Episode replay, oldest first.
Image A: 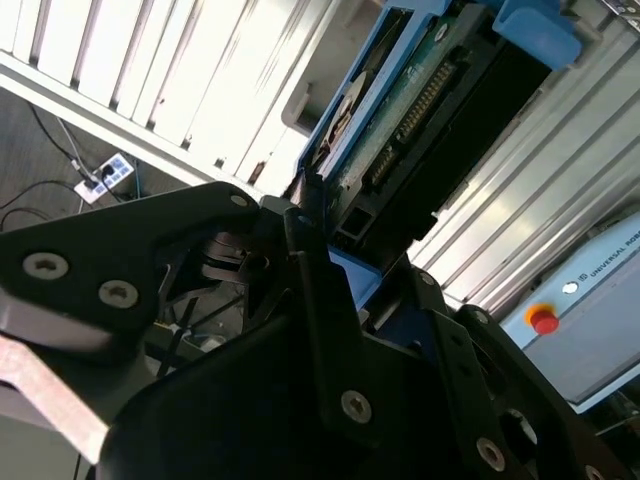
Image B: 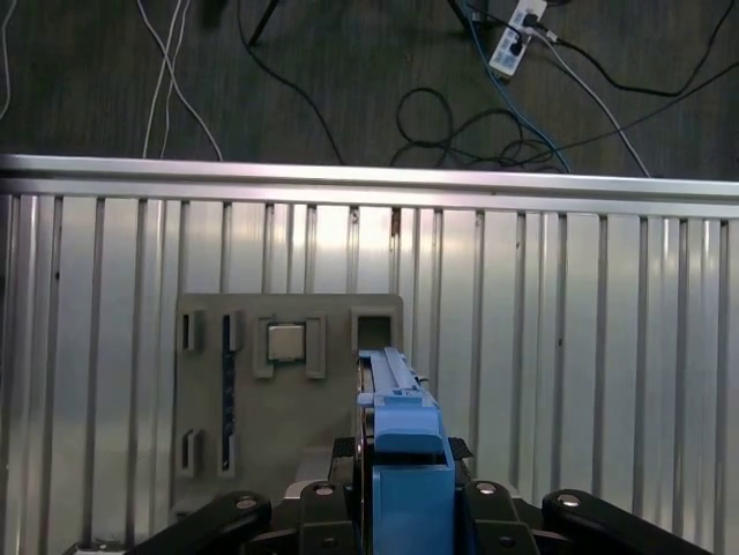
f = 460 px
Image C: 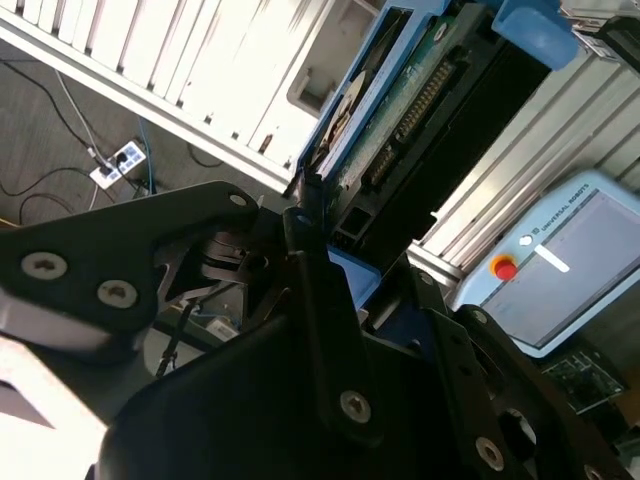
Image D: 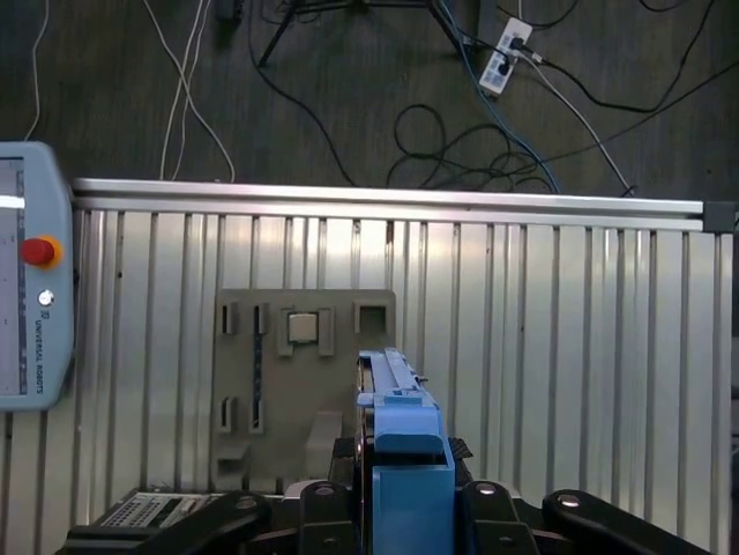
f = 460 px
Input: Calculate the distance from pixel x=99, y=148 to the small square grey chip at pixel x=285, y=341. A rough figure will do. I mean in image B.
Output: ~1170 millimeters
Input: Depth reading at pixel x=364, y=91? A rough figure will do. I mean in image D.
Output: ~1395 millimeters
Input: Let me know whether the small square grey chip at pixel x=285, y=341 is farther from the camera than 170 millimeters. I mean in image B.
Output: yes
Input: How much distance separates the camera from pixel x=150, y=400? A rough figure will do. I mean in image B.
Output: ~427 millimeters
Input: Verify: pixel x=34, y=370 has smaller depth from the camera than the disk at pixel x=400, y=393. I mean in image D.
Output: no
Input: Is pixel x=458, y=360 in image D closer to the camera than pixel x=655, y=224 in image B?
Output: no
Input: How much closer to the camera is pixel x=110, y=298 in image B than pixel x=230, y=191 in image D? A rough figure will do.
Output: 112 millimeters
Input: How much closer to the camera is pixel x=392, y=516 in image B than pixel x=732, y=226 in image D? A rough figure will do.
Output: 434 millimeters
